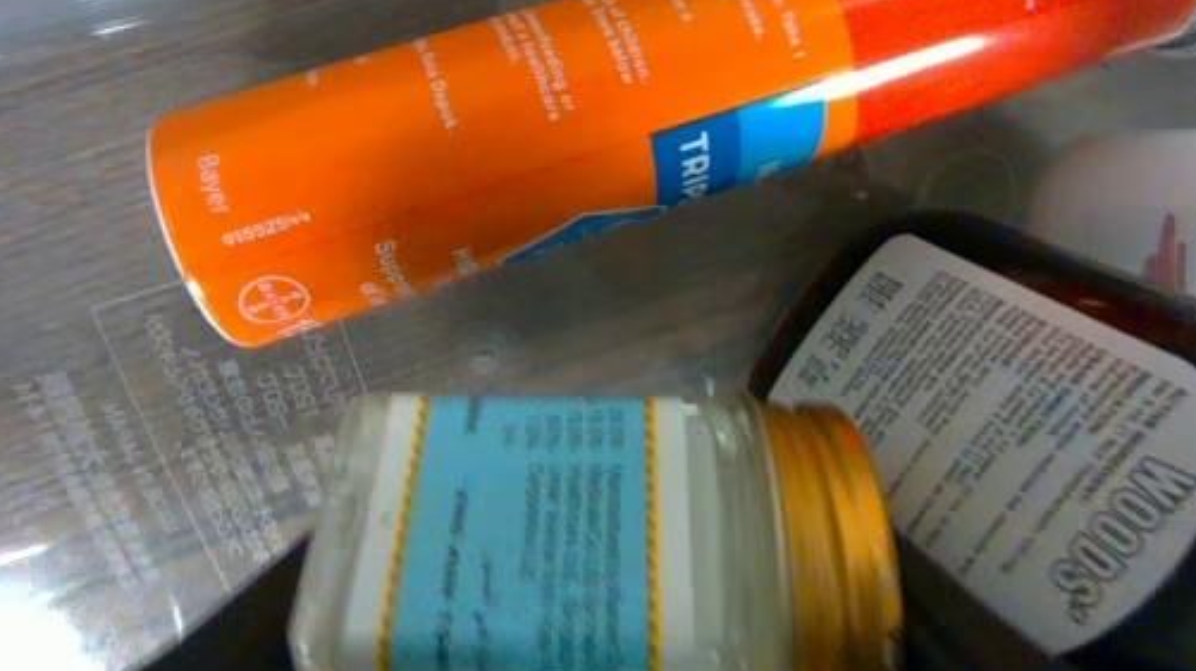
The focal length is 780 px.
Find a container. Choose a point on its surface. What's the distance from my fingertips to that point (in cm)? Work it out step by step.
Where the fingertips would meet: at (596, 529), depth ~ 9.5 cm
Container: at (609, 538), depth ~ 6.4 cm
Forward = object depth - fingertip depth = 6.4 - 9.5 = -3.1 cm
Right of the fingertips ~ 0.1 cm
Down from the fingertips ~ -1.0 cm
Distance = sqrt(forward**2 + right**2 + down**2) = sqrt((-3.1)**2 + 0.1**2 + (-1.0)**2) = 3.3 cm
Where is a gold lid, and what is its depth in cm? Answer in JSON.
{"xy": [843, 555], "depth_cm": 6.8}
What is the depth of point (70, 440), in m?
0.108
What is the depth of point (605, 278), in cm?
12.3
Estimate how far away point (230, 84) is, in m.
0.102
